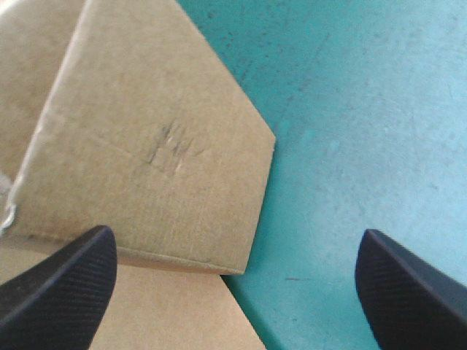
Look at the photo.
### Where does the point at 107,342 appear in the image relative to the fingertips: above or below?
Below.

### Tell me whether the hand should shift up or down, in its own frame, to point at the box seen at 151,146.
Up.

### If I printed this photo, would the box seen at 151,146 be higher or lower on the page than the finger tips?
Higher.

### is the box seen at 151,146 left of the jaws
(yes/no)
Yes.

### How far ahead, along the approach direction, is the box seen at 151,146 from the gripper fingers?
1.4 in.

